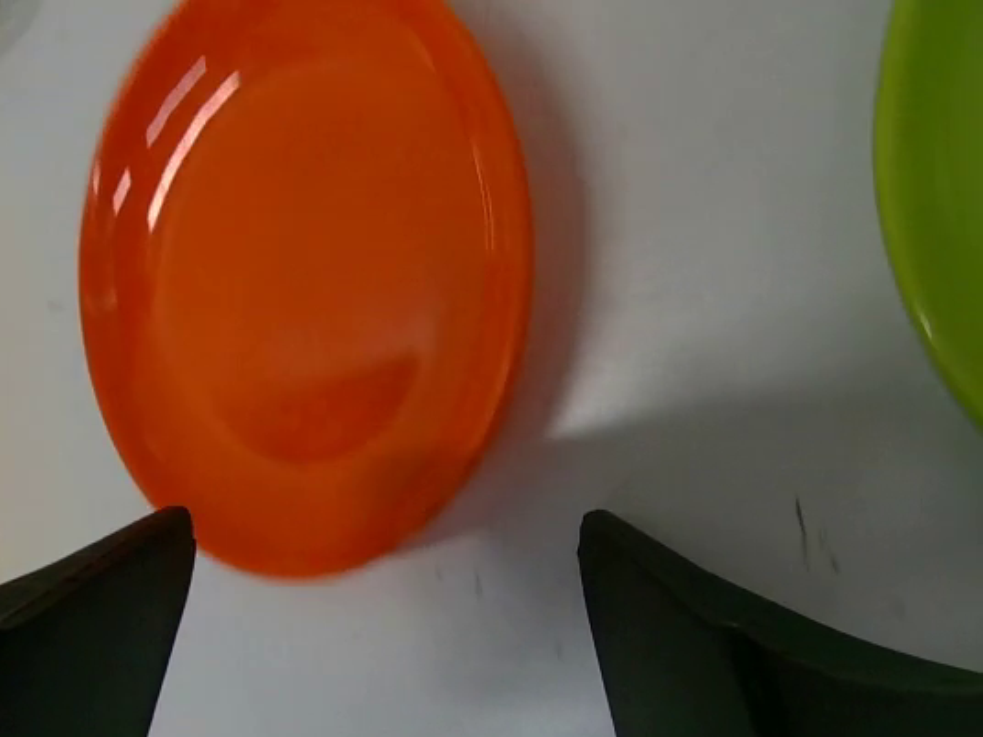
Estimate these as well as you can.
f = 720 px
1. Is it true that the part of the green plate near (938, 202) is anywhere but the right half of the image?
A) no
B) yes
A) no
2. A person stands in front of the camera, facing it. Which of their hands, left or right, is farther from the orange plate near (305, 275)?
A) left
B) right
A) left
